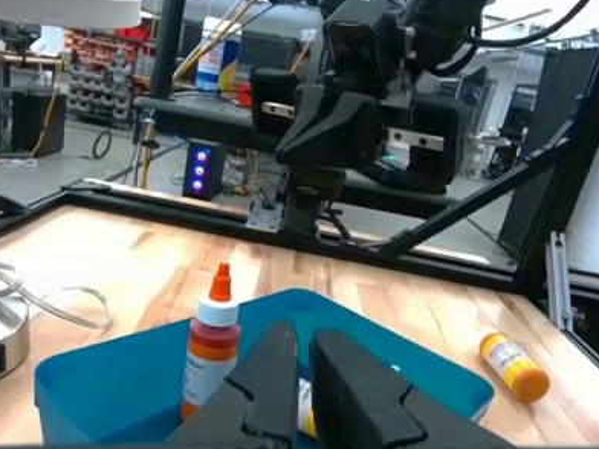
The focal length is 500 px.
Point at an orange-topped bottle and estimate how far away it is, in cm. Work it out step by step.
Position in the image: (214, 330)
Endpoints: (190, 338), (238, 344)
Span in pixels = sqrt((238 - 190)^2 + (344 - 338)^2) = 48 px
Actual span ≈ 3.2 cm
Depth = focal length * actual span / span in pixels = 500 * 3.2 / 48 = 33.3 cm
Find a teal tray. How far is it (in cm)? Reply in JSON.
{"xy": [109, 384], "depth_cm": 33.7}
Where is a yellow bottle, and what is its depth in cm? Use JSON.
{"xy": [523, 374], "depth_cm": 52.1}
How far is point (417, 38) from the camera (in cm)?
37.0
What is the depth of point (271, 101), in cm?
45.1
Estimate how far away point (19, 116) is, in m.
3.895
